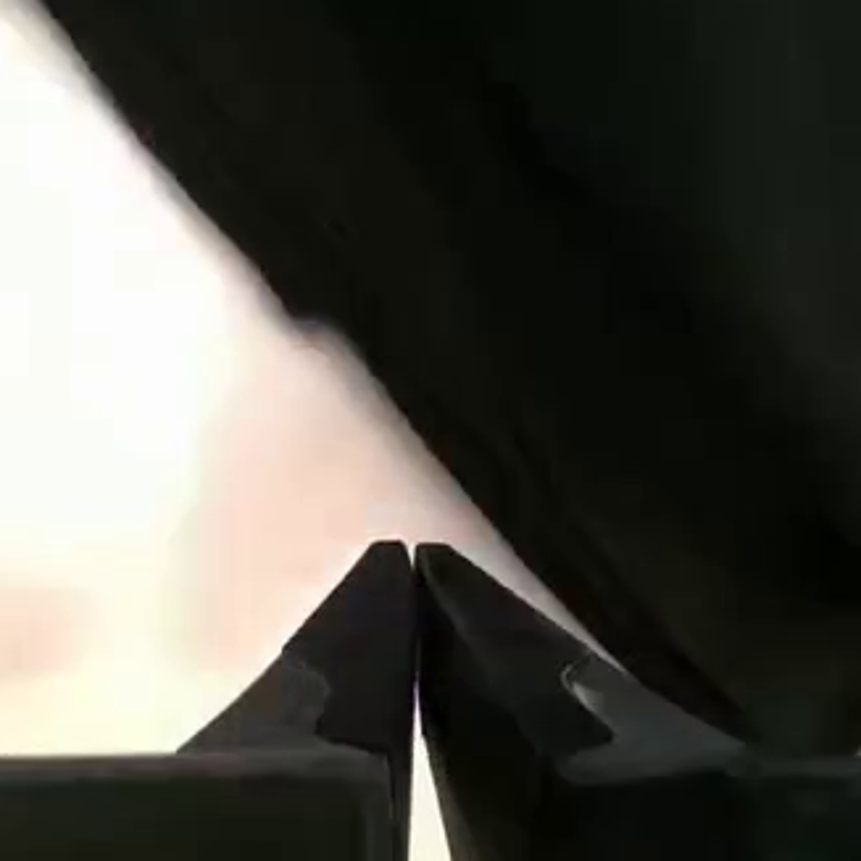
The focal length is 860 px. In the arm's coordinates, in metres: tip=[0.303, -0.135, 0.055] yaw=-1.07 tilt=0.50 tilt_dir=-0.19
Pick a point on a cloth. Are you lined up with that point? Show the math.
Cloth: at (667, 272)
Going straight down, the gripper lands at: (285, 544)
Gap right in the picture ≈ 0.079 m
Gap up in the picture ≈ 0.055 m
Picture right, in the arm's axes = (cos(yaw), sin(yaw)) = (cos(-1.07), sin(-1.07)) = (0.480, -0.877)
Picture up, in the arm's axes = (-sin(yaw), cos(yaw)) = (0.877, 0.480)
Move = gap right × picture right + gap up × picture up = 0.079 × (0.480, -0.877) + 0.055 × (0.877, 0.480) = (0.086, -0.043) m
Target = tip + move = (0.303, -0.135) + (0.086, -0.043) = (0.389, -0.178) m
Length of the move = √(0.086² + (-0.043)²) = 0.096 m
Lined up (within 0.02 m)? 0.096 ≥ 0.02, so no
